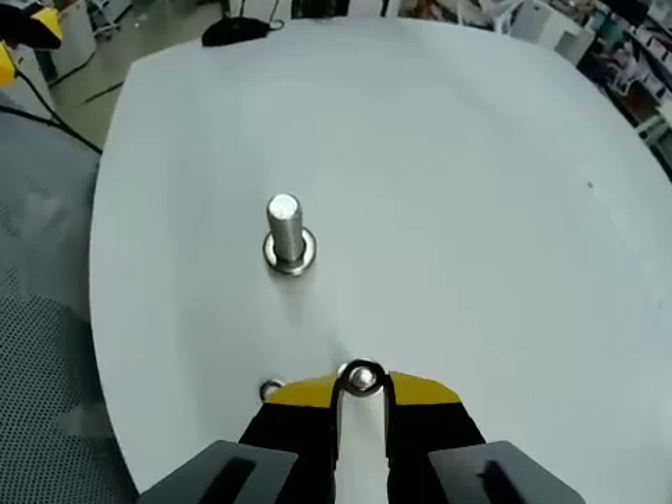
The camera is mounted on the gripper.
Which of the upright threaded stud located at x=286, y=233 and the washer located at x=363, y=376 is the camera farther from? the upright threaded stud
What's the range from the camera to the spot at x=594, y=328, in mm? approximately 204 millimeters
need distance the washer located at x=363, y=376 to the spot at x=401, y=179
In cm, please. approximately 18.4 centimeters
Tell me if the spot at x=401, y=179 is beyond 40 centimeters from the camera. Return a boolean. false
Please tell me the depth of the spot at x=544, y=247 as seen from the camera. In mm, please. approximately 239 millimeters
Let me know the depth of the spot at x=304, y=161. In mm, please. approximately 254 millimeters
